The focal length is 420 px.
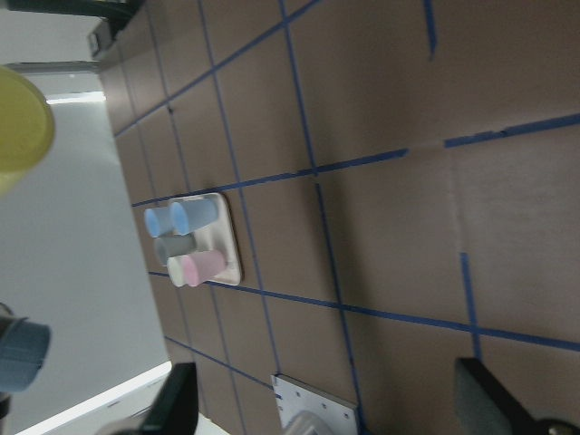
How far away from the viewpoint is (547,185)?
0.435 m

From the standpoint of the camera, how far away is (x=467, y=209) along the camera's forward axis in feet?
1.667

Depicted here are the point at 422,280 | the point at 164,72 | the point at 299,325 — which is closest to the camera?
the point at 422,280

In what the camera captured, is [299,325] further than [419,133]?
Yes

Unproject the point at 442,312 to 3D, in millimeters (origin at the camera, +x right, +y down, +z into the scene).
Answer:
(199, 132, 567)

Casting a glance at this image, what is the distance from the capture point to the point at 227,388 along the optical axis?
1093 mm

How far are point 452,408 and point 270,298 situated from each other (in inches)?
15.65

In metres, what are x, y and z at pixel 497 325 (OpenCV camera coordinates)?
(0.249, 0.137, 0.515)

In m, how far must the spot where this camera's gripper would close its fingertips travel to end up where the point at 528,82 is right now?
0.395

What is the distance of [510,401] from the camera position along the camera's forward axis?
0.117 metres

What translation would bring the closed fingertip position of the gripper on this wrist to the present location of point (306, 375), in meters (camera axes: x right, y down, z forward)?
(0.012, 0.260, 0.674)

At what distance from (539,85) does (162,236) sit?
0.825 metres

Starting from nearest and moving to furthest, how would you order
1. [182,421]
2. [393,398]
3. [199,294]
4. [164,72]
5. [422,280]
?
[182,421] → [422,280] → [393,398] → [164,72] → [199,294]

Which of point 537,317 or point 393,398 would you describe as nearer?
point 537,317

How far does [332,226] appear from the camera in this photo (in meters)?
0.681

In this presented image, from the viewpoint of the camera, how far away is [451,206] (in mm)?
521

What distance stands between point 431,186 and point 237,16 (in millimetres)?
442

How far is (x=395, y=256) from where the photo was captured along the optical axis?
605 millimetres

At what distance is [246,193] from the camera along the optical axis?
0.832m

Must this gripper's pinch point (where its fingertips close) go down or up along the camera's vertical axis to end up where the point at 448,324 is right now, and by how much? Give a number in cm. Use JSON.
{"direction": "down", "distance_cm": 8.9}

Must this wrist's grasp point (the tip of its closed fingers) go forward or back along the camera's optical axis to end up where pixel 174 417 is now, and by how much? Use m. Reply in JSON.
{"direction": "back", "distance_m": 0.042}

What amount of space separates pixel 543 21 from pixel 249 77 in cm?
46.9

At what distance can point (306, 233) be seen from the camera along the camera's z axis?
2.396 feet

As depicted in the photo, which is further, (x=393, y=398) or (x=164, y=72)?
(x=164, y=72)

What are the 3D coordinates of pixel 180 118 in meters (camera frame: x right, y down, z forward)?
(-0.258, -0.218, 0.944)

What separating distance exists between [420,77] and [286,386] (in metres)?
0.659

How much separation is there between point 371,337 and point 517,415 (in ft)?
1.942
